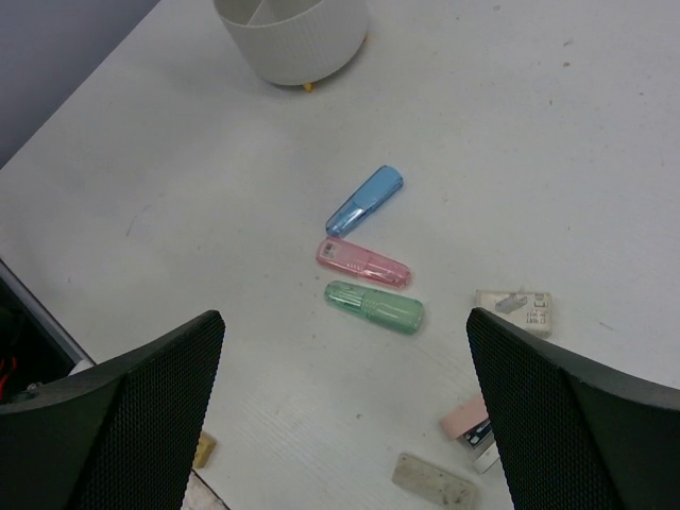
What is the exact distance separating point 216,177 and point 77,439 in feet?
1.35

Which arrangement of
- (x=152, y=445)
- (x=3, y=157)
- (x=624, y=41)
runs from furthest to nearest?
(x=3, y=157), (x=624, y=41), (x=152, y=445)

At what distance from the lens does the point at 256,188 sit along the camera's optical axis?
432 mm

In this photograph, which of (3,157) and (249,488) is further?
(3,157)

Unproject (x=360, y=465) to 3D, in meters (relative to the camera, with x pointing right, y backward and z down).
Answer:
(0.009, -0.308, 0.151)

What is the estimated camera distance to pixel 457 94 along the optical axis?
41.5 cm

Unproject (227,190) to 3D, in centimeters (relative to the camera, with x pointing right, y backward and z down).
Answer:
(-12.7, -44.1, -7.5)

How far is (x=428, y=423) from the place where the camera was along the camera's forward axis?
30.8 cm

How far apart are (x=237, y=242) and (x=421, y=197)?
0.600ft

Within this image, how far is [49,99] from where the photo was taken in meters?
0.60

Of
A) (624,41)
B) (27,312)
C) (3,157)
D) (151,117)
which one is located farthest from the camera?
(3,157)

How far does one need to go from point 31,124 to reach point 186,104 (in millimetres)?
279

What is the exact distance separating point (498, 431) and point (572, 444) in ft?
0.14

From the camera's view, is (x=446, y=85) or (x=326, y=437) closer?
(x=326, y=437)

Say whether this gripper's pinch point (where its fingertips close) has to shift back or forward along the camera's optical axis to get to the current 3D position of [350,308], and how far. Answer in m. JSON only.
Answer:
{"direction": "forward", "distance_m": 0.198}

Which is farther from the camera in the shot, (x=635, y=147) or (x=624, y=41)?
(x=624, y=41)

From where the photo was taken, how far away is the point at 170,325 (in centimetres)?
39.5

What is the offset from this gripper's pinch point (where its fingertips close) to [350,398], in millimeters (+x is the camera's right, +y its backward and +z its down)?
(3, -179, 90)

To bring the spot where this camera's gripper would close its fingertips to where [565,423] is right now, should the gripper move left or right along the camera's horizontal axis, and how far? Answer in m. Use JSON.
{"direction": "right", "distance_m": 0.045}

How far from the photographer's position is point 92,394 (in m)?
0.08

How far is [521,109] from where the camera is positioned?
38.9cm

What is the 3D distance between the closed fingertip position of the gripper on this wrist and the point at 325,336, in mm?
209

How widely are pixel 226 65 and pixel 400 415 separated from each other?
458 millimetres

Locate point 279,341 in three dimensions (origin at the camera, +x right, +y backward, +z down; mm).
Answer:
(-59, -361, 69)

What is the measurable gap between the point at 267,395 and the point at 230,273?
12.3cm

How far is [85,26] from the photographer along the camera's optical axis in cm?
59.8

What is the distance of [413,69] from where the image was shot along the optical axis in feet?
1.45
